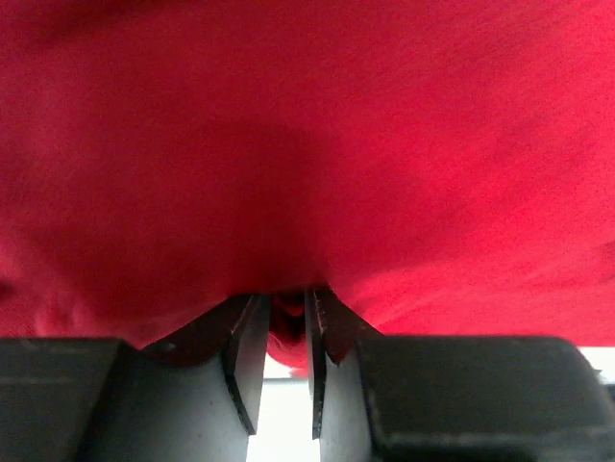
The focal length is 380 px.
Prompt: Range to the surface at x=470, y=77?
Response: around 9.6 cm

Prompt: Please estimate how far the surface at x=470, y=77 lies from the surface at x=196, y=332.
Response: around 9.2 cm

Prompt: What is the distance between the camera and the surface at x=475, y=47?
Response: around 9.0 cm

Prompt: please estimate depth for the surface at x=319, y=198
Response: around 11.6 cm

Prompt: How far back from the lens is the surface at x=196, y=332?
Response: around 8.4 cm

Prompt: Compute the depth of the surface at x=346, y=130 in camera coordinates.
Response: around 10.2 cm

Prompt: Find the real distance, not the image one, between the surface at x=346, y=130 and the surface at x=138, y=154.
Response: around 5.5 cm

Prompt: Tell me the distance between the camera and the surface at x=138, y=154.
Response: around 9.8 cm

